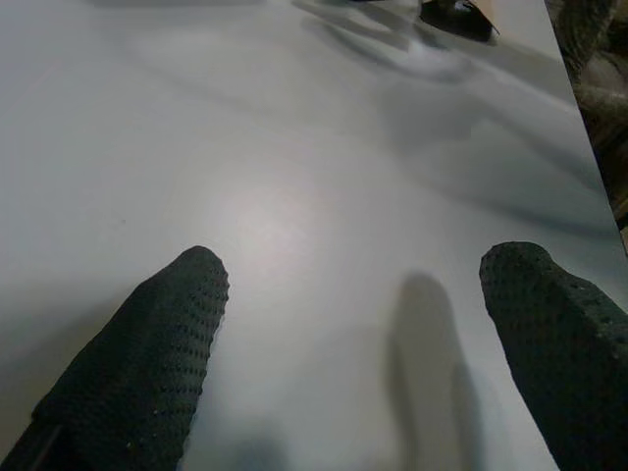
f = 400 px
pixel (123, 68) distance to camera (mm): 151
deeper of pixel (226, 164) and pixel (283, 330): pixel (226, 164)
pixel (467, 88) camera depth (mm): 211
